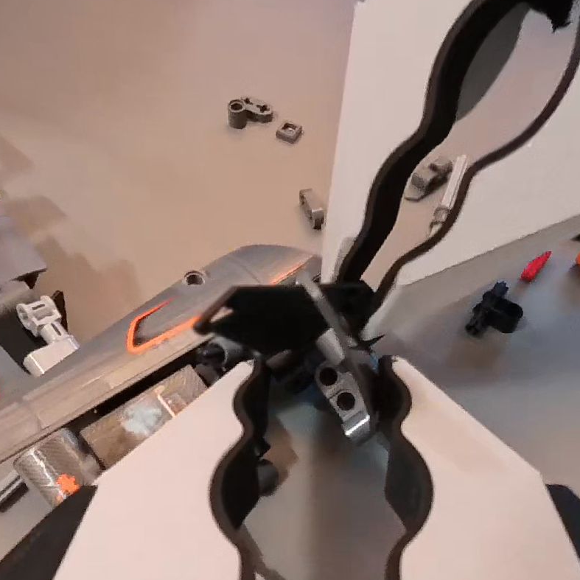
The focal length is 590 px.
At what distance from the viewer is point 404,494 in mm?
96

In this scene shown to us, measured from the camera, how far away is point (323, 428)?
0.181 m

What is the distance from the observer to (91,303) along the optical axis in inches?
8.20

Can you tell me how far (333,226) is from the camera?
14.2 centimetres

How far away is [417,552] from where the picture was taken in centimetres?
7.4

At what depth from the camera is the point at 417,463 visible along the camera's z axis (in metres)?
0.093

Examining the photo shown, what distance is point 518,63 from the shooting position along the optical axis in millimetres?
291

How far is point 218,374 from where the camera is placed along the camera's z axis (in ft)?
0.519
